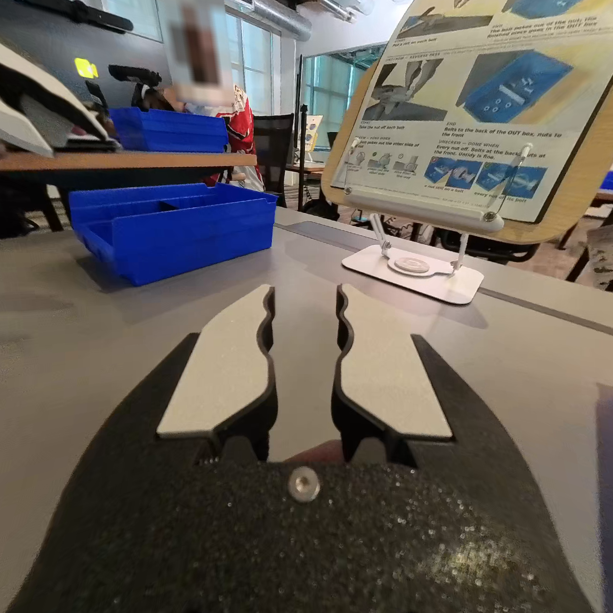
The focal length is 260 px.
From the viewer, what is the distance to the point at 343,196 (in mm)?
416

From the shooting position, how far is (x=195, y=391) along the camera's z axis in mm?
71

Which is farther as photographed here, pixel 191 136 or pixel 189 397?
pixel 191 136

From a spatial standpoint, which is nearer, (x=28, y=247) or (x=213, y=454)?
(x=213, y=454)

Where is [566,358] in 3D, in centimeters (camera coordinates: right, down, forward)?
(29.7, 5.9, 29.4)

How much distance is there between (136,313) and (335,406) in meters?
0.338

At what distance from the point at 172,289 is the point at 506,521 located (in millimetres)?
412

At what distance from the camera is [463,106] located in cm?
33.3

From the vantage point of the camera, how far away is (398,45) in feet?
1.283

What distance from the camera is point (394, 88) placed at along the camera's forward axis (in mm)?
386

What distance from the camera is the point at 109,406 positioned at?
0.213 m

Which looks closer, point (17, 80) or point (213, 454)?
point (213, 454)

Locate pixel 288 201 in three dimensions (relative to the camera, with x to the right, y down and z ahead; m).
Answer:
(-0.326, -1.894, 4.643)

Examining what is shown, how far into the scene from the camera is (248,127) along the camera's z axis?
125.4cm

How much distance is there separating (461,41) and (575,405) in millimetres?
461

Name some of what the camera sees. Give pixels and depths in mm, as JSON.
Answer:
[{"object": "printed instruction sheet", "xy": [464, 109], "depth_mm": 332}, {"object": "stand", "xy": [414, 268], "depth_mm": 461}]

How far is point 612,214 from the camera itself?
1759 millimetres
